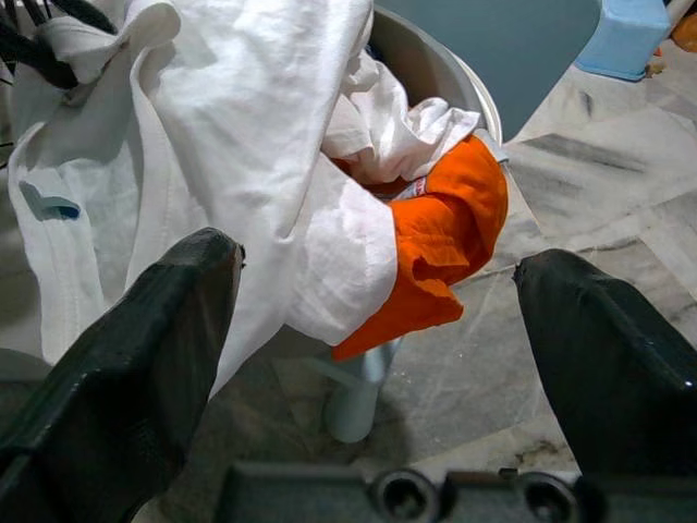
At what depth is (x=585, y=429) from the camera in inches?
2.98

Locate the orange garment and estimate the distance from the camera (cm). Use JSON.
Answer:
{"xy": [452, 234], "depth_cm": 29.6}

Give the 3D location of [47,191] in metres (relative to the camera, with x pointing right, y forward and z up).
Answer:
(-0.166, 0.247, 0.037)

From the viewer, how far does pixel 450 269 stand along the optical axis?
11.87 inches

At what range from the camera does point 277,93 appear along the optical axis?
10.58 inches

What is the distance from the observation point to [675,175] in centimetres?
122.0

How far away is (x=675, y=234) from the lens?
1.11m

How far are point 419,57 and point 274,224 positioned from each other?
27.2 cm

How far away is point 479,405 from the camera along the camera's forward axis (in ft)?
2.69

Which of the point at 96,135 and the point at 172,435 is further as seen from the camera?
the point at 96,135

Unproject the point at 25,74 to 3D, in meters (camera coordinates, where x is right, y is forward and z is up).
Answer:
(-0.184, 0.256, 0.105)

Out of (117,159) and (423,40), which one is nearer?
(117,159)

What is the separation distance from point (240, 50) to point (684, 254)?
3.968 ft

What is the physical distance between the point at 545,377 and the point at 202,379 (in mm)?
68

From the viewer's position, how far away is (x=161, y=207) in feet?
0.81

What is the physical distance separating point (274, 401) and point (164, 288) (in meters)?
0.76

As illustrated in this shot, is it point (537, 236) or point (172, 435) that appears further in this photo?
point (537, 236)

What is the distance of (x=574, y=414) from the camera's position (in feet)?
0.26
